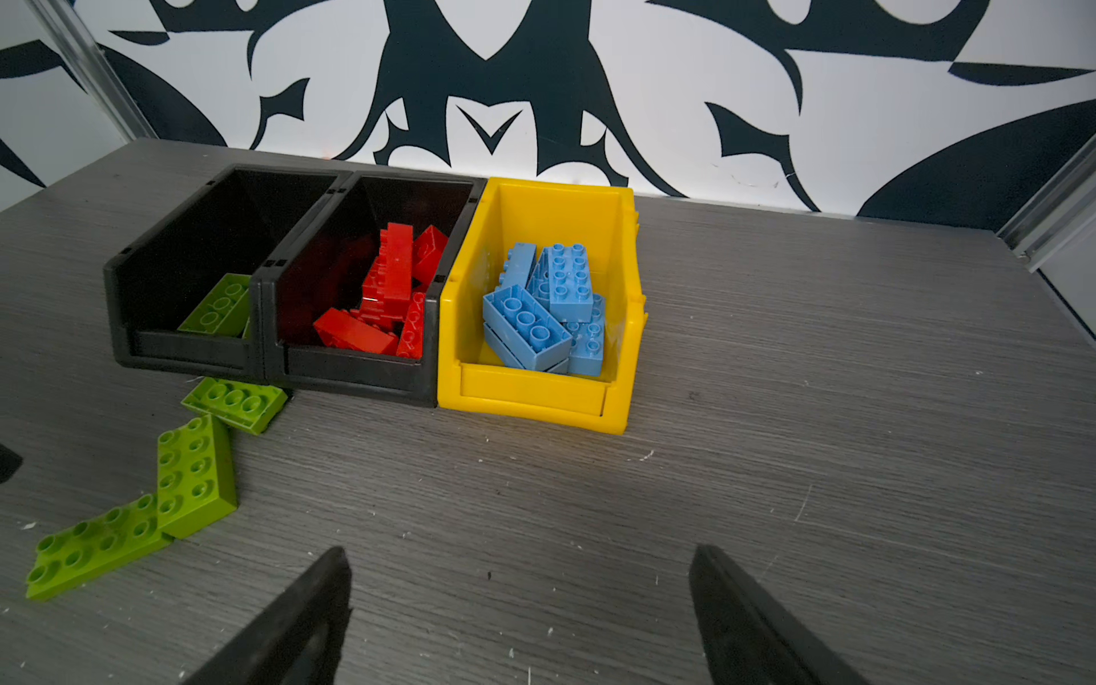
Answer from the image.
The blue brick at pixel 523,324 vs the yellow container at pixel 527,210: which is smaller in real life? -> the blue brick
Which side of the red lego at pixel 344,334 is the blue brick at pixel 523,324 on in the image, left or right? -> right
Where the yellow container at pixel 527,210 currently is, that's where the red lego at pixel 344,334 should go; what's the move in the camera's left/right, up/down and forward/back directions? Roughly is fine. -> right by 13 centimeters, up by 10 centimeters, forward by 4 centimeters
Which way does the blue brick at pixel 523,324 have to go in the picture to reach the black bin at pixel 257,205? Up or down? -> up
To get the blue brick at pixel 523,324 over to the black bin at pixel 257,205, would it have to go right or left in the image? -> left
